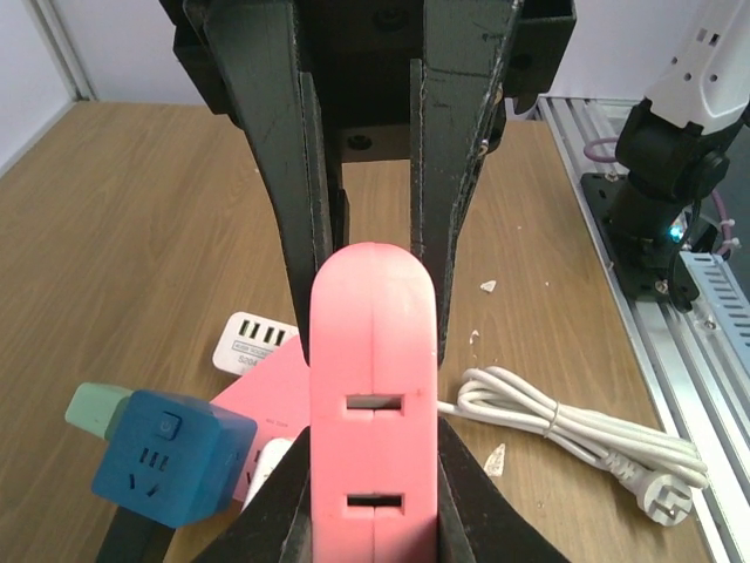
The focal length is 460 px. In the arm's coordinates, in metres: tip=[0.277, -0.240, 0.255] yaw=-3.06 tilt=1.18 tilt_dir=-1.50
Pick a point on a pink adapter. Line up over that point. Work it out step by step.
Pink adapter: at (373, 325)
Spot straight below the gripper: (376, 451)
Offset right in the picture ≈ -0.001 m
Offset up in the picture ≈ -0.003 m
Picture right, in the arm's axes = (cos(yaw), sin(yaw)) = (cos(-3.06), sin(-3.06)) = (-0.997, -0.082)
Picture up, in the arm's axes = (-sin(yaw), cos(yaw)) = (0.082, -0.997)
Move = offset right × picture right + offset up × picture up = -0.001 × (-0.997, -0.082) + (-0.003) × (0.082, -0.997) = (0.001, 0.003) m
New position = tip + move = (0.277, -0.240) + (0.001, 0.003) = (0.278, -0.237) m
Length of the move = √(0.001² + 0.003²) = 0.003 m
Lined up before moving (within 0.02 m)? 0.003 < 0.02, so yes
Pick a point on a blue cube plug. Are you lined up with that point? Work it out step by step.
Blue cube plug: at (172, 462)
Spot straight below the gripper: (376, 451)
Offset right in the picture ≈ -0.109 m
Offset up in the picture ≈ 0.058 m, after correcting for the viewing angle (in raw pixels, the point is below the landing spot)
Picture right, in the arm's axes = (cos(yaw), sin(yaw)) = (cos(-3.06), sin(-3.06)) = (-0.997, -0.082)
Picture up, in the arm's axes = (-sin(yaw), cos(yaw)) = (0.082, -0.997)
Move = offset right × picture right + offset up × picture up = -0.109 × (-0.997, -0.082) + 0.058 × (0.082, -0.997) = (0.113, -0.049) m
New position = tip + move = (0.277, -0.240) + (0.113, -0.049) = (0.390, -0.289) m
Length of the move = √(0.113² + (-0.049)²) = 0.123 m
Lined up (within 0.02 m)? 0.123 ≥ 0.02, so no
